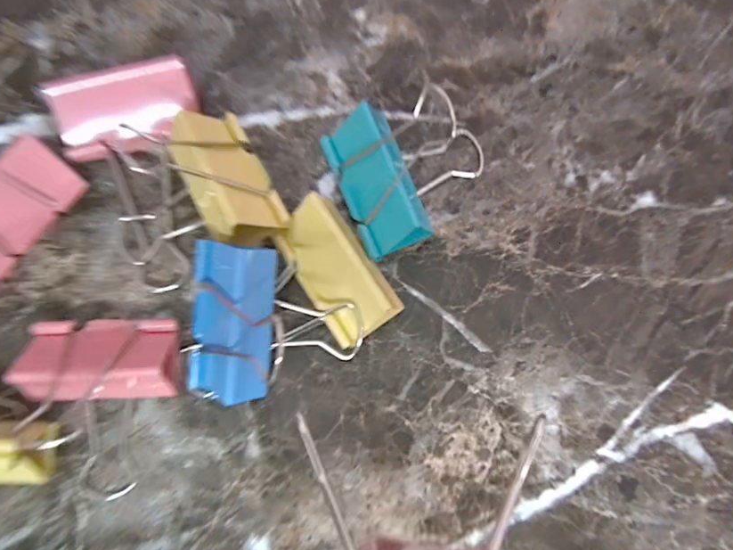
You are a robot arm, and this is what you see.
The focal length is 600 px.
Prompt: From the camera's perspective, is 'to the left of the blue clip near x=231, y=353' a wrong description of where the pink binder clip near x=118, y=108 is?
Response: No

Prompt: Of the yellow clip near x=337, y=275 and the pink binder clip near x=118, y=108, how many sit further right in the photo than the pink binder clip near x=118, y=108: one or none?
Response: One

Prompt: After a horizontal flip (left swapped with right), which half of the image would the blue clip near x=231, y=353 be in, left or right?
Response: Right

